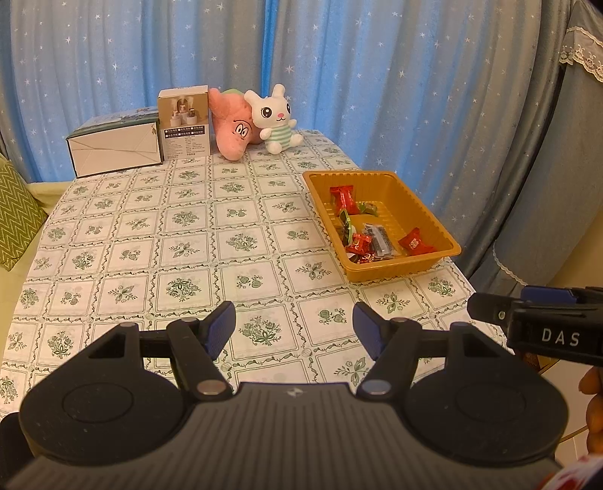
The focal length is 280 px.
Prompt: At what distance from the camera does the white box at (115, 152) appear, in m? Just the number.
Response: 0.620

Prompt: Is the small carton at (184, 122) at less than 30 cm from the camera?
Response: no

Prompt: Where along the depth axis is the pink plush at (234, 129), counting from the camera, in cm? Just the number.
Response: 71.0

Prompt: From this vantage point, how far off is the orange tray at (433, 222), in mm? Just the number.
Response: 467

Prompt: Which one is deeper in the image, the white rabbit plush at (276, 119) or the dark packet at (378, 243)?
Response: white rabbit plush

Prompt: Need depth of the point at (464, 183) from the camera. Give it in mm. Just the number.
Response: 1114

